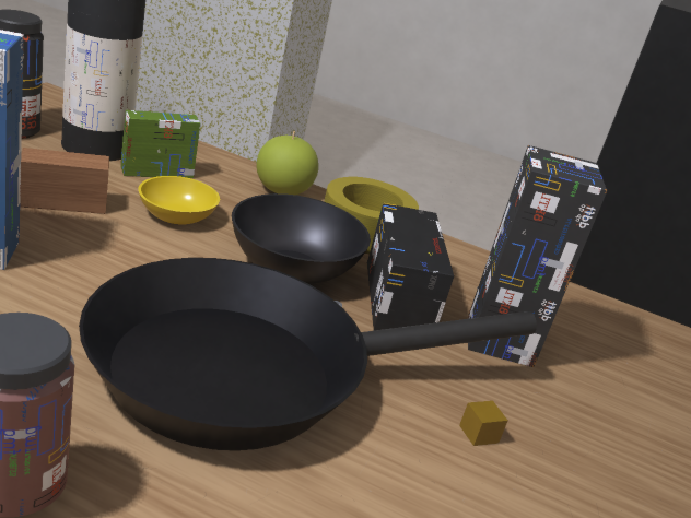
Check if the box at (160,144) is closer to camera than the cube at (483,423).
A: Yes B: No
B
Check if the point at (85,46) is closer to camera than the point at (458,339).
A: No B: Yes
A
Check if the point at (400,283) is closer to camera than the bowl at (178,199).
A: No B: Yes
B
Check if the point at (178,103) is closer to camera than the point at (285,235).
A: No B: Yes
A
